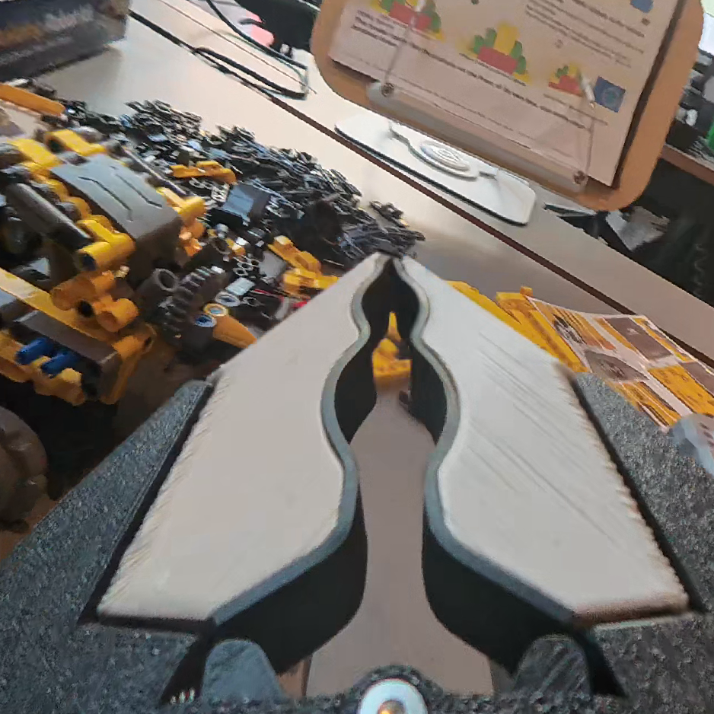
### Is the surface at (3,256) less than 52 cm out from the lens? Return a boolean.
True

### Give me the direct distance from the surface at (616,514) to the surface at (690,246).
234.2 cm

### In terms of distance from the camera, by what margin does the surface at (453,180) exceed the surface at (278,486)?
55.5 cm

### Taking depth into account, what's the distance between the surface at (278,486) and the surface at (674,171)?
193.2 cm

### Tell me how far into the scene the surface at (616,514) sits, measured from the camera.
7.4 cm

